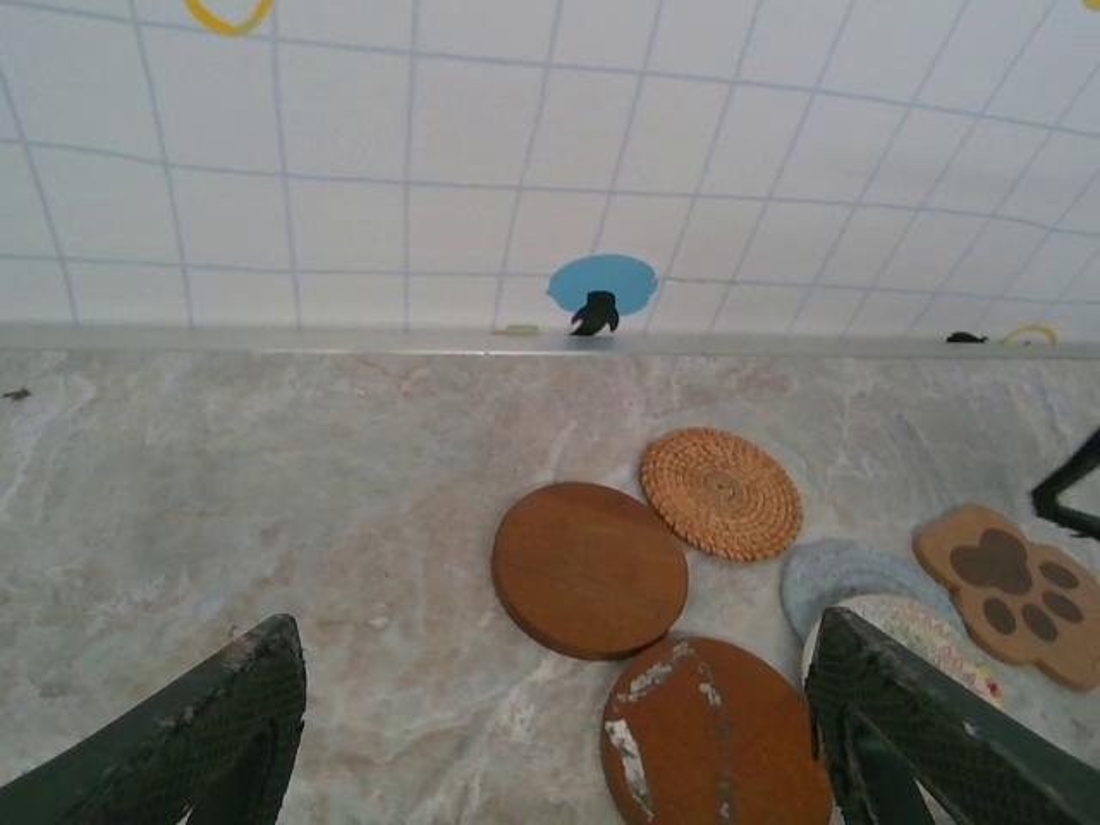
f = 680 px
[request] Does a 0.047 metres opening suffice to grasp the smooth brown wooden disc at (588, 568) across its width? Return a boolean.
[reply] false
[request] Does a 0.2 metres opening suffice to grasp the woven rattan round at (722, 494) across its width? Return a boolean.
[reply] true
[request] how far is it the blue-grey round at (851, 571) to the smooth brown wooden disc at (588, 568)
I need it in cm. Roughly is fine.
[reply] approximately 17 centimetres
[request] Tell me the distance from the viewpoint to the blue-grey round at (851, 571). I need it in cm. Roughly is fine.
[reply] approximately 41 centimetres
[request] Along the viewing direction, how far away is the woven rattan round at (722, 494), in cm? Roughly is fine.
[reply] approximately 43 centimetres
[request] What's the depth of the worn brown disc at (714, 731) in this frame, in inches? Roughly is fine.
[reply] approximately 12 inches
